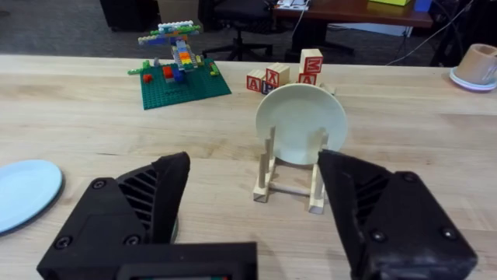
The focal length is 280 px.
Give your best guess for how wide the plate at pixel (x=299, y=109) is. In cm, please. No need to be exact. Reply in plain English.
The span of the plate at pixel (x=299, y=109) from edge to edge is 11 cm.
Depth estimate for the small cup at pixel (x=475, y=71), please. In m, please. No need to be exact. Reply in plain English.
From the viewpoint of this photo, the small cup at pixel (x=475, y=71) is 0.52 m away.
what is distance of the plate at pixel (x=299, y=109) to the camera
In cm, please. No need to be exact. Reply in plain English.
From the lens, the plate at pixel (x=299, y=109) is about 34 cm away.
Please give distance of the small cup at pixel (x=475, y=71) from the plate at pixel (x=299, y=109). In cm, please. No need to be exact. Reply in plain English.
The direct distance between the small cup at pixel (x=475, y=71) and the plate at pixel (x=299, y=109) works out to 41 cm.
